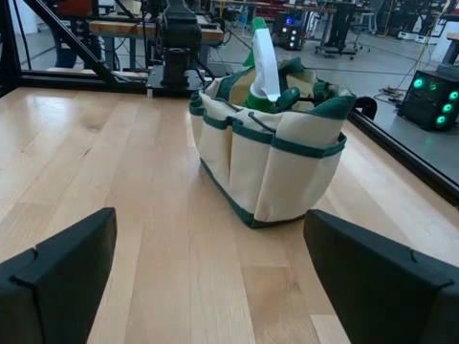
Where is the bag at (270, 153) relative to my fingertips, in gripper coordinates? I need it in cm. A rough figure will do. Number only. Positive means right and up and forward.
[+7, -3, +17]
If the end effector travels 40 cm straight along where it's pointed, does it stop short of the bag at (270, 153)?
No
